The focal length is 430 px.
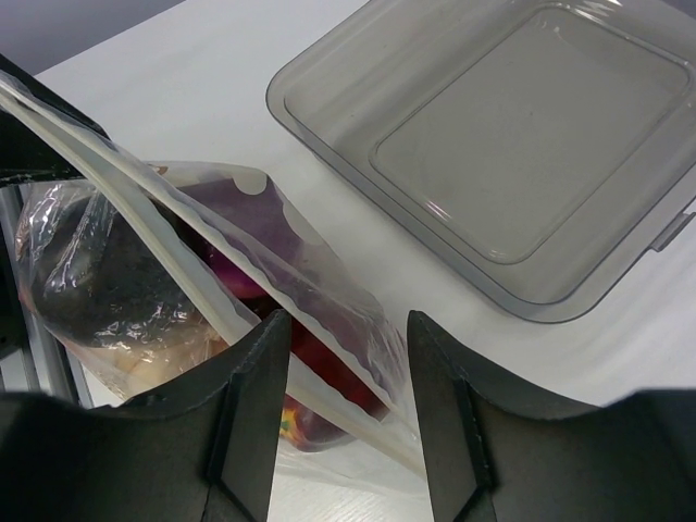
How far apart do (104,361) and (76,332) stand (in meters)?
0.018

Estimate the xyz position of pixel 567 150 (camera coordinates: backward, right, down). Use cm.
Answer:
(-40.1, 20.4, -10.9)

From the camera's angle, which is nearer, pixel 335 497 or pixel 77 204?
pixel 77 204

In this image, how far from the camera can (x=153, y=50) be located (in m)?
0.538

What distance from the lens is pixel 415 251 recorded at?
378mm

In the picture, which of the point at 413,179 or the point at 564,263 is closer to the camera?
the point at 564,263

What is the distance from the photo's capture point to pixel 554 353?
0.329 metres

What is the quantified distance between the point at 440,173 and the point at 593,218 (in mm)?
140

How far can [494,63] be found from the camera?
0.456 metres

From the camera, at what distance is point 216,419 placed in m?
0.070

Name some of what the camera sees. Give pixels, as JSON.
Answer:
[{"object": "white zip strip", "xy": [164, 256]}]

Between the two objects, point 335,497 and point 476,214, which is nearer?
point 335,497

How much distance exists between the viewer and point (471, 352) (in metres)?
0.104

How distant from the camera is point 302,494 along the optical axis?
31.2 cm

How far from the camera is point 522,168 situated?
1.312ft

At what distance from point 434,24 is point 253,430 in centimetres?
51.9

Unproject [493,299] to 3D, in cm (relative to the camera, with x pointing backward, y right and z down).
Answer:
(-26.2, 8.7, 2.1)

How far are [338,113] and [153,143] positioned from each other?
0.210m
